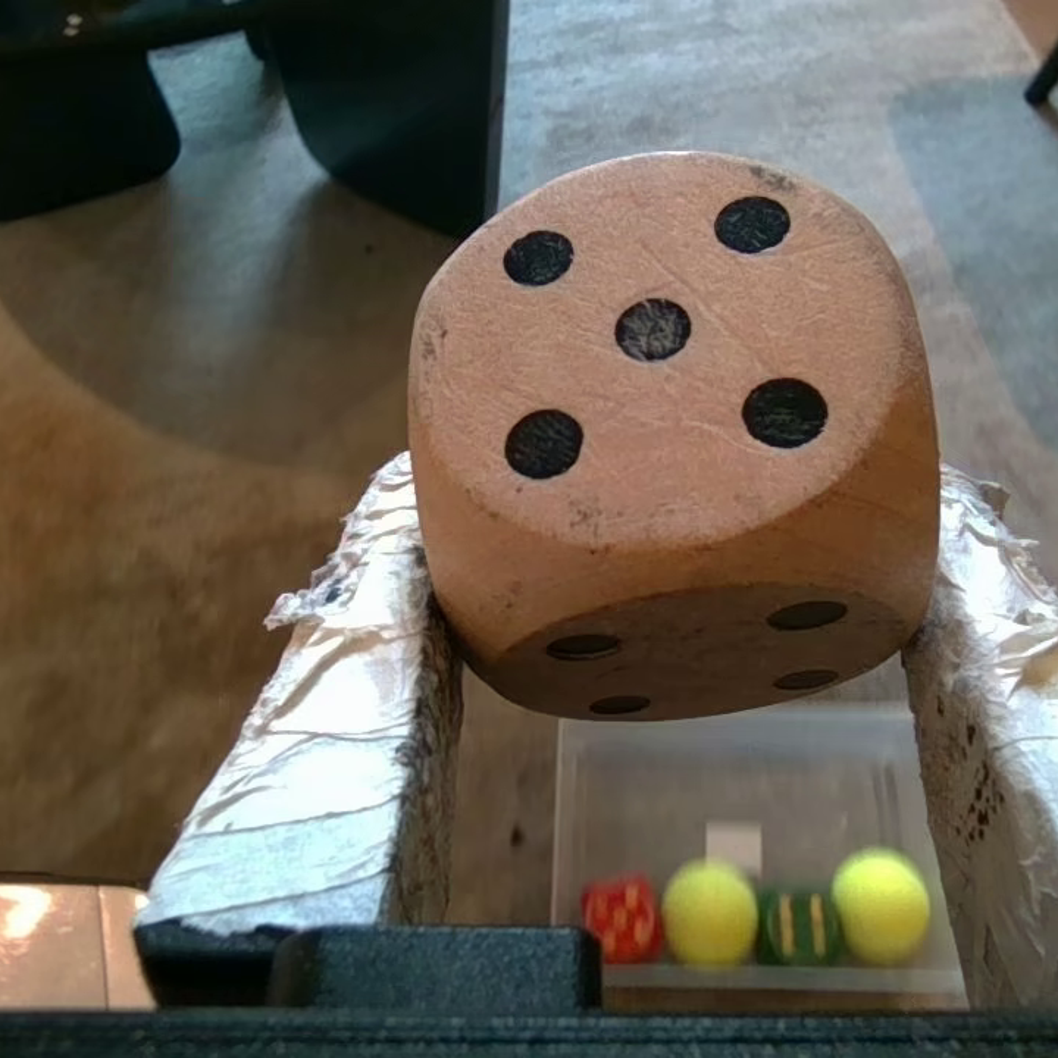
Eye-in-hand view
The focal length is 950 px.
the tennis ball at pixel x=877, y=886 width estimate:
2 inches
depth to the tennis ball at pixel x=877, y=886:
25 inches
